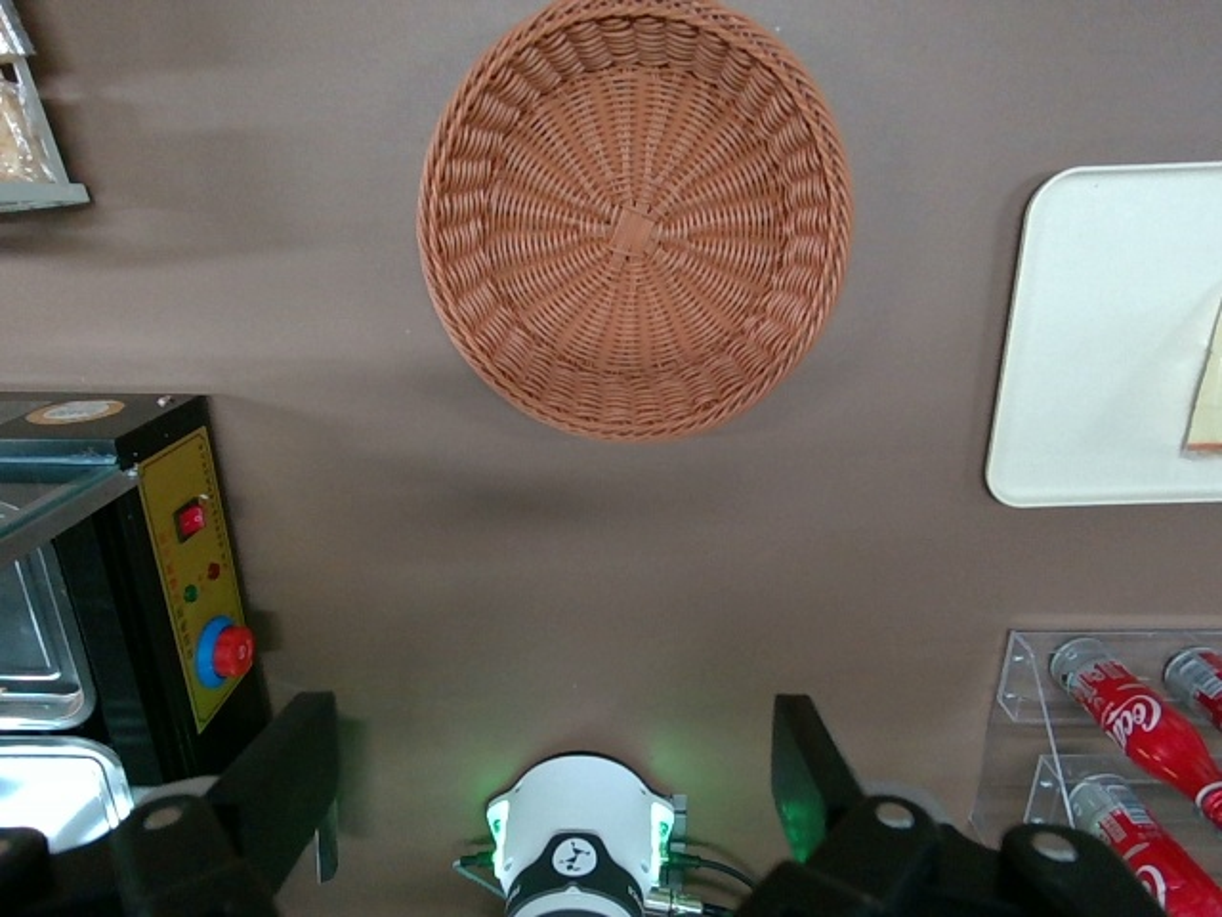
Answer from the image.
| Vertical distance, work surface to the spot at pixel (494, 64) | 4.9 cm. |
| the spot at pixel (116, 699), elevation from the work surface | 12.7 cm. |
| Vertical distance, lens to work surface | 57.5 cm. |
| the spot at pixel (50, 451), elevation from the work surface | 12.3 cm. |
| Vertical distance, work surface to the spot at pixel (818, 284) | 4.8 cm. |
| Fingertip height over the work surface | 44.2 cm. |
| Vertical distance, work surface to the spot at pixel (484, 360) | 4.8 cm. |
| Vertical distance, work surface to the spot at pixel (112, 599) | 13.4 cm. |
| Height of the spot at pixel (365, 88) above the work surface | 0.0 cm. |
